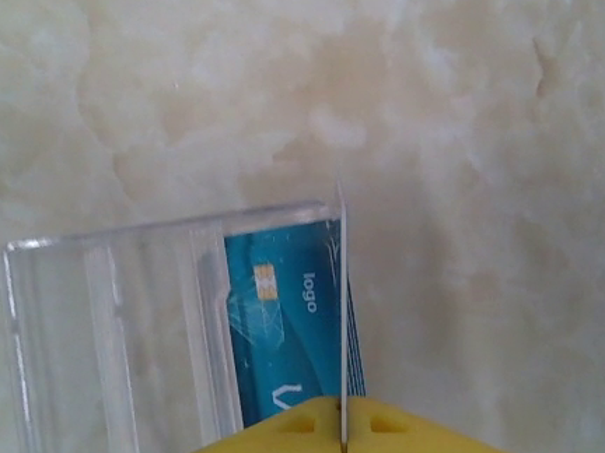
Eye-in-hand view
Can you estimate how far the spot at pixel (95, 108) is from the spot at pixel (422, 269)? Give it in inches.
5.9 inches
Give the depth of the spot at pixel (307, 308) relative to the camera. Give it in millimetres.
168 millimetres
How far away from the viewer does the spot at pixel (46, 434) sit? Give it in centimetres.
21.5 centimetres
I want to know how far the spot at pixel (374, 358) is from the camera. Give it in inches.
9.2 inches
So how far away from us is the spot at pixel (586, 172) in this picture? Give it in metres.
0.253 metres
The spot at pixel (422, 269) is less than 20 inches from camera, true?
Yes
